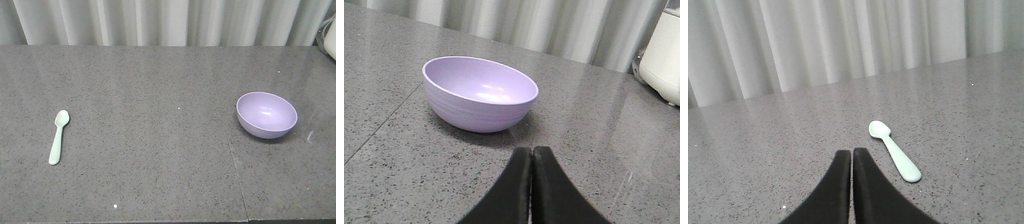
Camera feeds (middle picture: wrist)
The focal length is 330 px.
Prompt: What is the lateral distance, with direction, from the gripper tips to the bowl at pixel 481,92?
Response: 0.068 meters to the left, more or less.

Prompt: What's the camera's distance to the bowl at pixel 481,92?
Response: About 0.439 meters.

